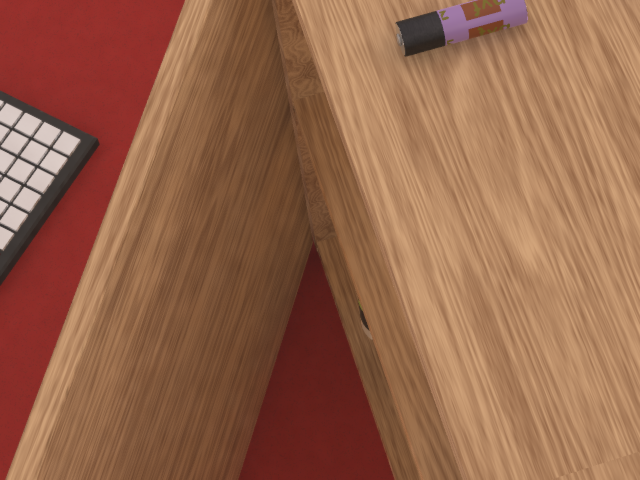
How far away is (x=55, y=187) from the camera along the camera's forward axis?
4.360 feet

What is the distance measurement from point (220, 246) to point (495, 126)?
24.2 centimetres

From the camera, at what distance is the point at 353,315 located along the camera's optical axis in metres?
1.257

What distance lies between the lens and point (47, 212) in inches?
52.18

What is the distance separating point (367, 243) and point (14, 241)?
37.8cm

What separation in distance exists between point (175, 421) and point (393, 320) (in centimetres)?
14.6

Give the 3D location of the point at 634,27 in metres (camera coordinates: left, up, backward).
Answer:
(-0.160, 0.108, -0.851)

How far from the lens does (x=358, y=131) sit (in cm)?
83.6

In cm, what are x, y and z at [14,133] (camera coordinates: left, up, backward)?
(24.7, 8.6, -135.0)

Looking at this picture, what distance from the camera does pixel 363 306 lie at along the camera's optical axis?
103.0 cm

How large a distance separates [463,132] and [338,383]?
45.7cm

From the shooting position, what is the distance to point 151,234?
86.3 cm

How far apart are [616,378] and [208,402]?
372 millimetres

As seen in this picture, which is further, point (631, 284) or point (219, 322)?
point (219, 322)

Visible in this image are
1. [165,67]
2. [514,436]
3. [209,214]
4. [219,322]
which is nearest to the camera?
[514,436]

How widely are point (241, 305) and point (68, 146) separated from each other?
11.93 inches

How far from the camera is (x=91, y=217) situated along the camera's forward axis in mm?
1331

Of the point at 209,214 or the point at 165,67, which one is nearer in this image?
the point at 165,67

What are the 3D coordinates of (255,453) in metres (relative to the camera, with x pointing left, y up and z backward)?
(0.048, -0.158, -1.235)

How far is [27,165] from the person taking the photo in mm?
1336

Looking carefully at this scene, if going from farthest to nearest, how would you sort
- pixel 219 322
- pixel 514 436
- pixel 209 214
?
pixel 219 322
pixel 209 214
pixel 514 436

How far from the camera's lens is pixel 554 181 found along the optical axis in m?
0.816
